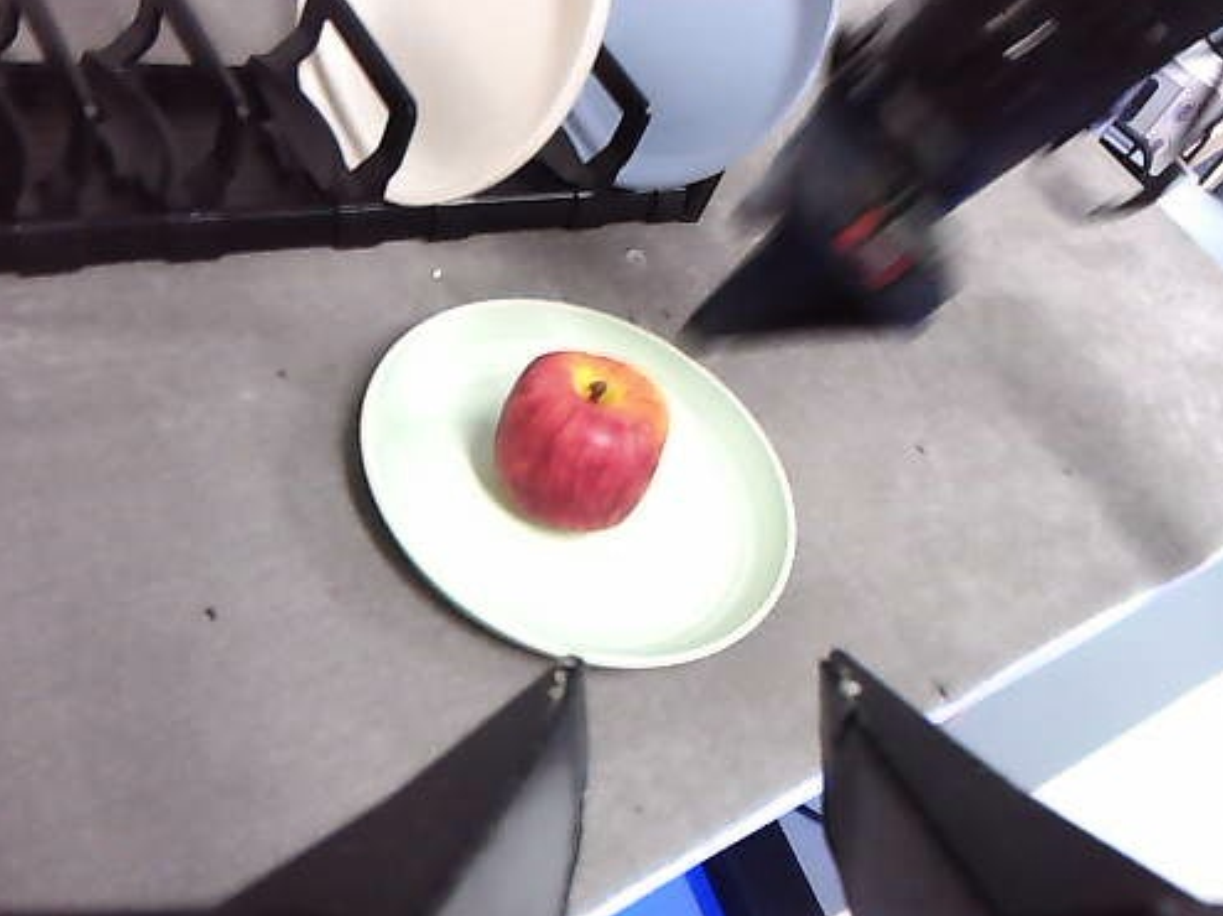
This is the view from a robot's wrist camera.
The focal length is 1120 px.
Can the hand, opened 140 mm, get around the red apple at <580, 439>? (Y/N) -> Y
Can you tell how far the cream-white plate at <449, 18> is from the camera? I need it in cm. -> 55.3
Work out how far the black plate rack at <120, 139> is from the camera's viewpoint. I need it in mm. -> 500
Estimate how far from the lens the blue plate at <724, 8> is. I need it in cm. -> 63.3
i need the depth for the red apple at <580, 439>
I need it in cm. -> 44.1
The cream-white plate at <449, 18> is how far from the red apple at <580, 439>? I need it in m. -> 0.249
